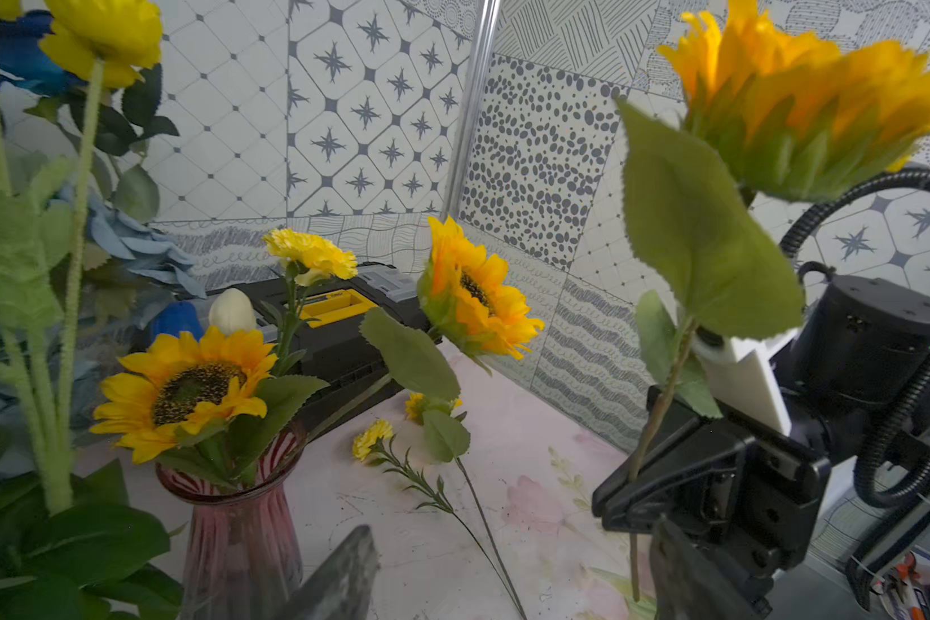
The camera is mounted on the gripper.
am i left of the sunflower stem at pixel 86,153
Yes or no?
no

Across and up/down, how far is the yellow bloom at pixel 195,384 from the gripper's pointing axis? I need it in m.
To line the gripper up with the yellow bloom at pixel 195,384 in its own frame, it should move 0.209 m to the left and 0.055 m down.

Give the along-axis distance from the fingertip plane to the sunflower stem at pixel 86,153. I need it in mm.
The forward offset of the sunflower stem at pixel 86,153 from the gripper's fingertips along the gripper's axis is 142 mm.

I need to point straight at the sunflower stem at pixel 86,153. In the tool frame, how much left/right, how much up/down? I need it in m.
In the gripper's frame, pointing the fingers straight at the sunflower stem at pixel 86,153 calls for a shift of 0.211 m to the left and 0.076 m up.

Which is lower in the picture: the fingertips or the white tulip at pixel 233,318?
The fingertips are lower in the picture.

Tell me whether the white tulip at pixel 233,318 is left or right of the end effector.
Relative to the end effector, the white tulip at pixel 233,318 falls on the left.

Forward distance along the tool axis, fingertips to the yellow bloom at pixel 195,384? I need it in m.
Moving straight along its axis, the tool tip reaches the level of the yellow bloom at pixel 195,384 after 0.145 m.

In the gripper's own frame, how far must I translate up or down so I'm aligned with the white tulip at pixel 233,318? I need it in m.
The up/down offset of the white tulip at pixel 233,318 from the tool axis, in the gripper's frame, is 0.055 m down.

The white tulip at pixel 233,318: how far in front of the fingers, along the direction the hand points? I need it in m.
In the gripper's forward direction, the gap from the tips to the white tulip at pixel 233,318 measures 0.240 m.

